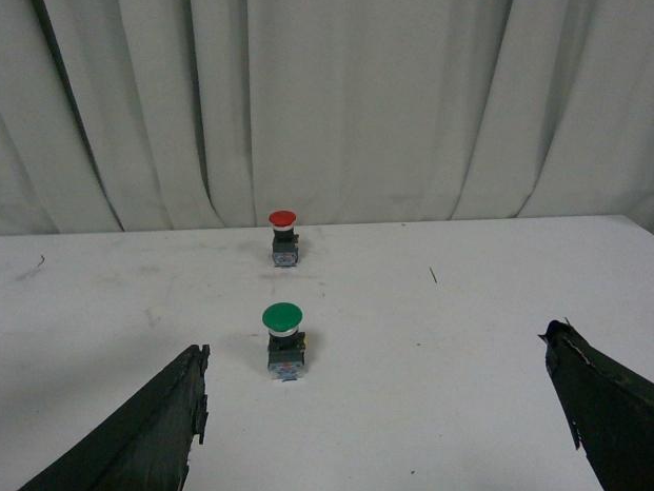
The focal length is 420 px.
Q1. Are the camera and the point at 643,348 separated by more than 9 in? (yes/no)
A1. yes

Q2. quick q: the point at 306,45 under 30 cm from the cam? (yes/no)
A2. no

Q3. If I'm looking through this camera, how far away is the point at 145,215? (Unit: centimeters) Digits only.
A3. 69.1

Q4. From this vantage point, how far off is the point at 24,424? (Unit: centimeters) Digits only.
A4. 38.9

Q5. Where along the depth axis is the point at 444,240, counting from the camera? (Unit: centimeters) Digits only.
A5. 66.8

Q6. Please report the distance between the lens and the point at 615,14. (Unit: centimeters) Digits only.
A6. 54.0

